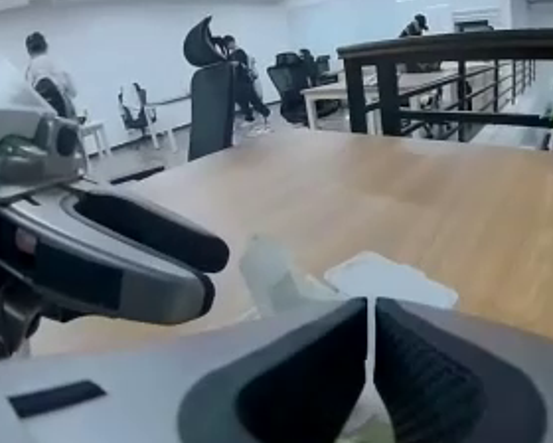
Camera distance of the point at (x=119, y=70)?

about 5.23 meters

Report the depth value at the point at (x=157, y=82).

about 5.67 meters

Give the depth of the point at (x=469, y=24) relative to the camera.

about 3.50 meters

What's the camera depth reading for the point at (x=279, y=335)?

about 0.09 meters

Need the closer of the point at (x=514, y=291) and the point at (x=241, y=4) to the camera.

the point at (x=514, y=291)

For this image, determine the depth of the point at (x=141, y=62).

about 5.38 meters

